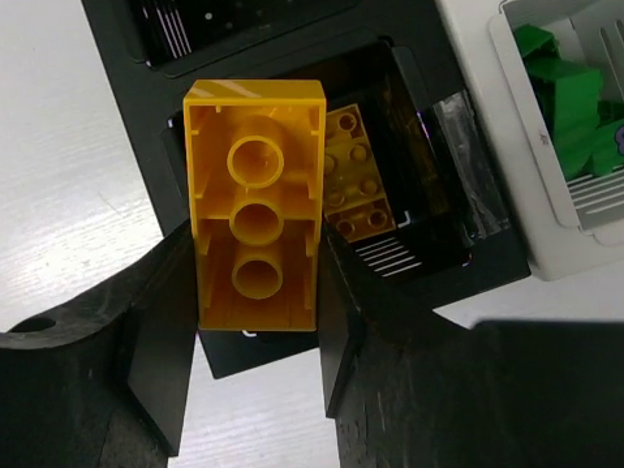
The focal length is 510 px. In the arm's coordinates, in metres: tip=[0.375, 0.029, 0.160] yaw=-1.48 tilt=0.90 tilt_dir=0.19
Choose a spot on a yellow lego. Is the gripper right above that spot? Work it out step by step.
Yellow lego: pixel (253, 185)
Where the gripper would land: (258, 234)
Gap right in the image ~ 0.003 m
Gap up in the image ~ 0.014 m
Image right, in the arm's axes = (cos(yaw), sin(yaw)) = (cos(-1.48), sin(-1.48)) = (0.091, -0.996)
Image up, in the arm's axes = (-sin(yaw), cos(yaw)) = (0.996, 0.091)
Move = gap right * image right + gap up * image up = 0.003 * (0.091, -0.996) + 0.014 * (0.996, 0.091) = (0.014, -0.002) m
Goal = tip + move = (0.375, 0.029) + (0.014, -0.002) = (0.389, 0.027) m
Length of the move = sqrt(0.014**2 + (-0.002)**2) = 0.014 m
Lined up (within 0.02 m)? 0.014 < 0.02, so yes
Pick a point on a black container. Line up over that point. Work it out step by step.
Black container: pixel (143, 107)
Where the gripper would land: (258, 234)
Gap right in the image ~ -0.040 m
Gap up in the image ~ 0.039 m
Image right, in the arm's axes = (cos(yaw), sin(yaw)) = (cos(-1.48), sin(-1.48)) = (0.091, -0.996)
Image up, in the arm's axes = (-sin(yaw), cos(yaw)) = (0.996, 0.091)
Move = gap right * image right + gap up * image up = -0.040 * (0.091, -0.996) + 0.039 * (0.996, 0.091) = (0.035, 0.043) m
Goal = tip + move = (0.375, 0.029) + (0.035, 0.043) = (0.410, 0.072) m
Length of the move = sqrt(0.035**2 + 0.043**2) = 0.055 m
Lined up to begin with (within 0.02 m)? 0.055 >= 0.02, so no
